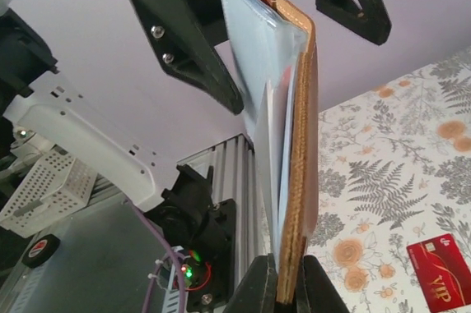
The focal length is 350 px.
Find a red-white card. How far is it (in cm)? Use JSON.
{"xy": [445, 277], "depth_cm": 38.0}
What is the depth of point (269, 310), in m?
0.065
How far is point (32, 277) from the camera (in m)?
0.734
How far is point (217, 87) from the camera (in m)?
0.178
